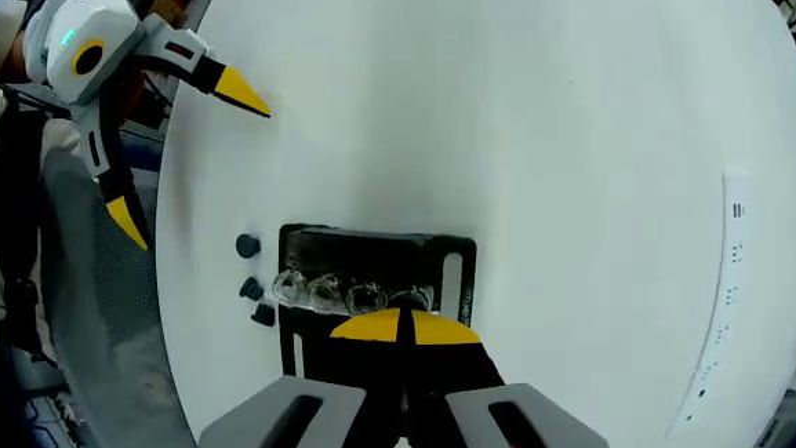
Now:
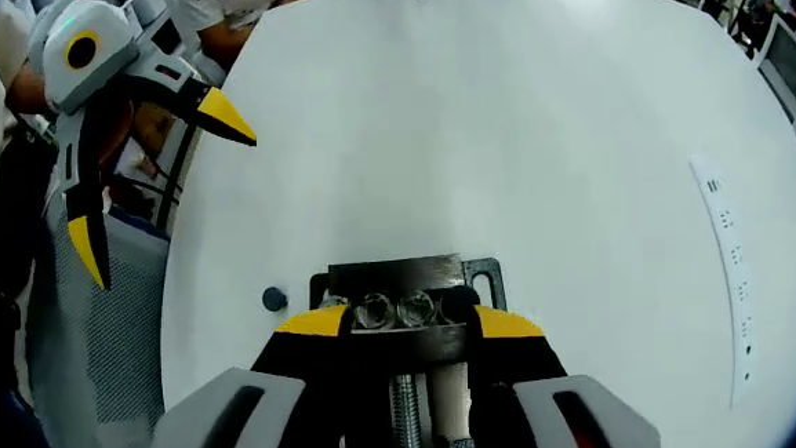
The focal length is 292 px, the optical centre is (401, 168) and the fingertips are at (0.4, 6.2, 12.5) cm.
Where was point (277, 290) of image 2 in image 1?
[250, 237]
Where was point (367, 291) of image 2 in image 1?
[323, 273]
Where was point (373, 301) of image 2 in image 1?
[324, 286]
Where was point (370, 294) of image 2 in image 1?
[324, 278]
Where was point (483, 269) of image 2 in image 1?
[457, 248]
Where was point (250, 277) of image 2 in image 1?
[228, 221]
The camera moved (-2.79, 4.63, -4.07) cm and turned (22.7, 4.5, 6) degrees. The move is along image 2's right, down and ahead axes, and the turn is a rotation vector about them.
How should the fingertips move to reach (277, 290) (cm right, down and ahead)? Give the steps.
Match in image 1: (250, 237)
Lens distortion: noticeable, but triangulation still works here
Corrected for the turn = (250, 237) rotated by (-22.7, -4.5, -6) degrees = (198, 412)
Parallax in y = 412 − 290 = 122 px
Pixels from centre = 412 − 168 = 244 px
Depth = (focal length × move down − pixels from centre × move ahead) ÷ parallax = (292 × 4.63 − 244 × (-4.07)) ÷ 122 = (1351.96 − (-993.08)) ÷ 122 = 2345.04 ÷ 122 = 19.2 cm
Right of the camera ≈ -9.3 cm
Down from the camera ≈ 9.1 cm
Offset = (right, down, depth) − fingertips = (-9.3, 9.1, 19.2) − (0.4, 6.2, 12.5) = (-9.7, 2.9, 6.7) cm
Between the fingers? no
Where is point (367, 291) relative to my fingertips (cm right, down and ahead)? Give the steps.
Match in image 1: (323, 273)
Lens distortion: small
Corrected for the turn = (323, 273) rotated by (-22.7, -4.5, -6) degrees = (294, 454)
Parallax in y = 454 − 291 = 163 px
Pixels from centre = 454 − 168 = 286 px
Depth = (focal length × move down − pixels from centre × move ahead) ÷ parallax = (292 × 4.63 − 286 × (-4.07)) ÷ 163 = (1351.96 − (-1164.02)) ÷ 163 = 2515.98 ÷ 163 = 15.4 cm
Right of the camera ≈ -1.9 cm
Down from the camera ≈ 6.9 cm
Offset = (right, down, depth) − fingertips = (-1.9, 6.9, 15.4) − (0.4, 6.2, 12.5) = (-2.3, 0.7, 2.9) cm
Between the fingers? no
